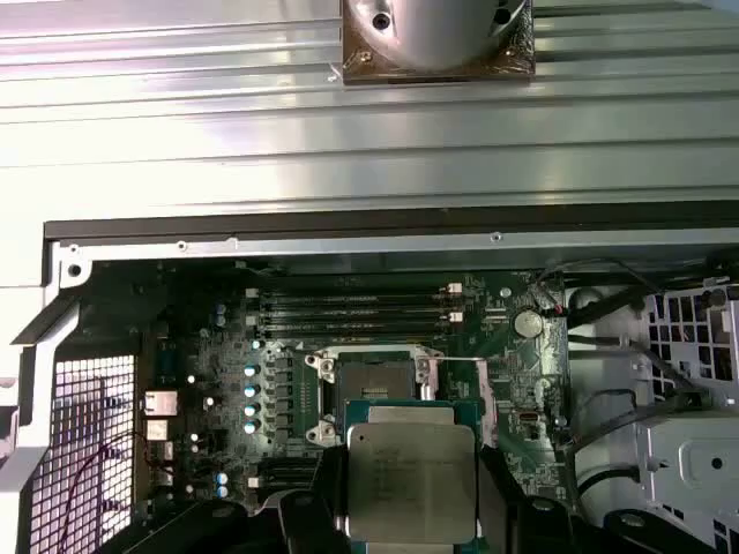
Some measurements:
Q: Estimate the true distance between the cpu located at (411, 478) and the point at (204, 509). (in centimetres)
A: 7.2 centimetres.
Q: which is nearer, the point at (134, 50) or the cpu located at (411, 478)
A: The cpu located at (411, 478).
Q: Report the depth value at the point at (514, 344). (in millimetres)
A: 338 millimetres.
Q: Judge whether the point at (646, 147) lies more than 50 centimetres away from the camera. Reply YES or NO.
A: NO.
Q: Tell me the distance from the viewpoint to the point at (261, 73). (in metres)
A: 0.392 metres.
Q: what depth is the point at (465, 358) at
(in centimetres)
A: 33.6 centimetres.
